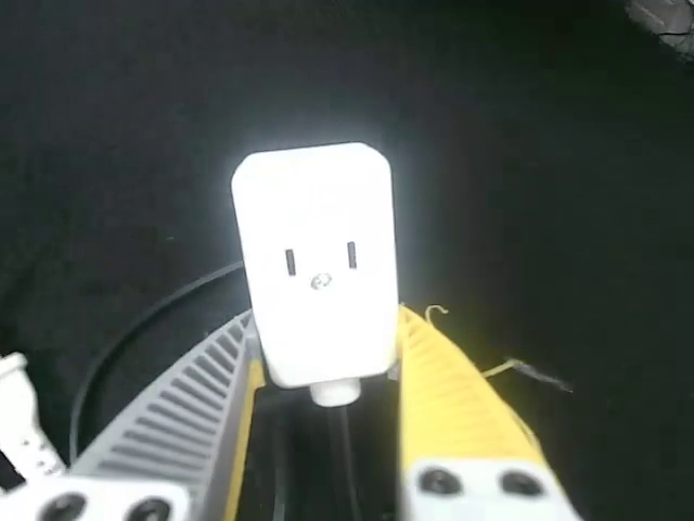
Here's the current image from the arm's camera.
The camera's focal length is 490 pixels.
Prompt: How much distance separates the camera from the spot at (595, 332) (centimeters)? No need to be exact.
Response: 18 centimeters

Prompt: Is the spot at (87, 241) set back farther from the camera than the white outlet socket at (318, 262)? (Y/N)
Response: Y

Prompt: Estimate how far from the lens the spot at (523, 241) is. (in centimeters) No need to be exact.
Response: 19 centimeters

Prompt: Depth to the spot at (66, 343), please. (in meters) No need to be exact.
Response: 0.15 meters

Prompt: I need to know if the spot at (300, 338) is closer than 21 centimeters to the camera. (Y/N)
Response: Y

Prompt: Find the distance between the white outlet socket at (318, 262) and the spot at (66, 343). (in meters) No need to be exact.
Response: 0.09 meters

